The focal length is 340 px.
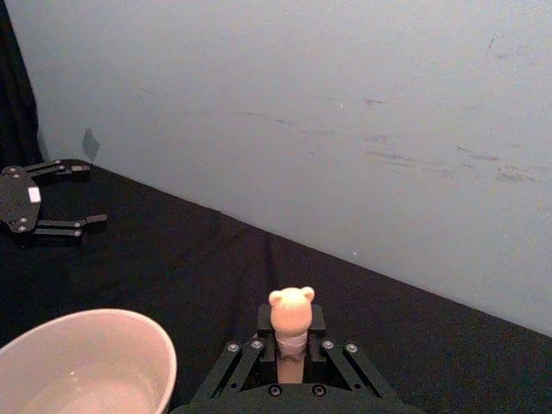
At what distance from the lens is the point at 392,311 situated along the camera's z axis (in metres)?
0.394

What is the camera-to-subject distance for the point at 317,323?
0.467 ft

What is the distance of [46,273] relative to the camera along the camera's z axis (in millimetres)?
423

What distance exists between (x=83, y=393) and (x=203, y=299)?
15.0 centimetres

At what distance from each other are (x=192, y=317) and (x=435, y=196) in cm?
30.9

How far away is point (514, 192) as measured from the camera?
0.351m

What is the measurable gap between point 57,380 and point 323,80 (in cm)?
40.4

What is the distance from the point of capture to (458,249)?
402 millimetres

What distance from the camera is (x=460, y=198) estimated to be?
38.1cm

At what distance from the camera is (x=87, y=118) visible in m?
0.719

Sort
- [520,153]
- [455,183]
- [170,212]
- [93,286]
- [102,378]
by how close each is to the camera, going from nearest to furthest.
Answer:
[102,378] < [520,153] < [455,183] < [93,286] < [170,212]

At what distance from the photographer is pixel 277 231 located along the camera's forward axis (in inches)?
21.42

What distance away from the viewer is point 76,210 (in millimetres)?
577

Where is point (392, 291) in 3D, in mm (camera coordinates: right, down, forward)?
(148, 106, 426)

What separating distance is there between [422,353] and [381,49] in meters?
0.325

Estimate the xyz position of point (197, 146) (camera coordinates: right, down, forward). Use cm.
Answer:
(-12.8, -10.3, 57.4)

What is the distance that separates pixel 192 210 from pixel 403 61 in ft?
1.296

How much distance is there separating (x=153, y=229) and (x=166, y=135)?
18.1cm

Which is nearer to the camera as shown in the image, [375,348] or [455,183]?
[375,348]

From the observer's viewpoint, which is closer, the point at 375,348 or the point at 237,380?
the point at 237,380

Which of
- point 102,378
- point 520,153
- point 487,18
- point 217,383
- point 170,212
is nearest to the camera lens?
point 217,383

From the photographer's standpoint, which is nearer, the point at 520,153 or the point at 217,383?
the point at 217,383

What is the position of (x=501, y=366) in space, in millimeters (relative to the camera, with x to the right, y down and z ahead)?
(227, 159, 336)
